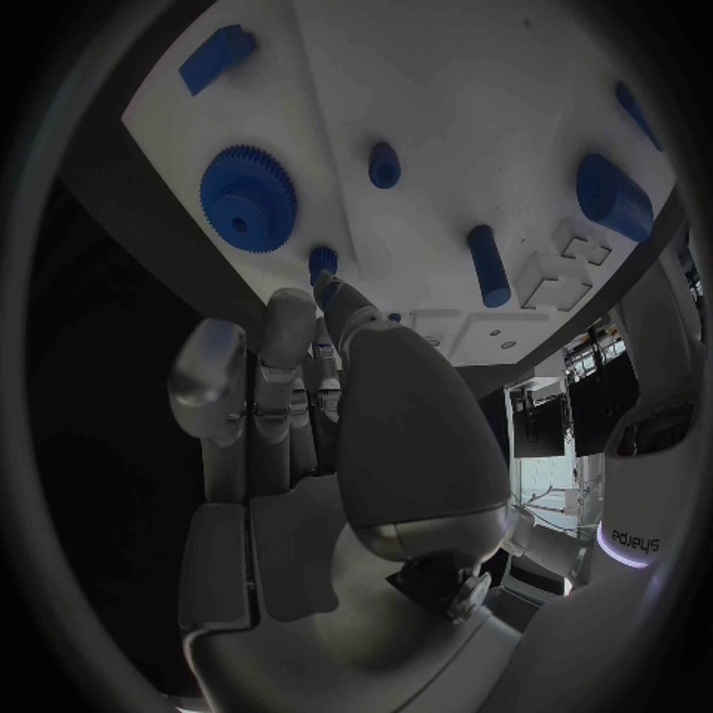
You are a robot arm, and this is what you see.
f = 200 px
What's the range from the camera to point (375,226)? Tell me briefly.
It's about 10.8 cm away.
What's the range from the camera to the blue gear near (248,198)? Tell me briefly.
It's about 8.4 cm away.
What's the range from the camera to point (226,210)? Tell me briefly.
It's about 8.7 cm away.
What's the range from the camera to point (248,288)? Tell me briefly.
It's about 18.5 cm away.
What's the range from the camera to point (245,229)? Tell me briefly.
It's about 10.3 cm away.
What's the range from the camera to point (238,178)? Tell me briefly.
It's about 8.1 cm away.
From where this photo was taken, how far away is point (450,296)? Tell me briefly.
Roughly 17.7 cm from the viewpoint.
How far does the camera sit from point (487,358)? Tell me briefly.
Around 29.4 cm.
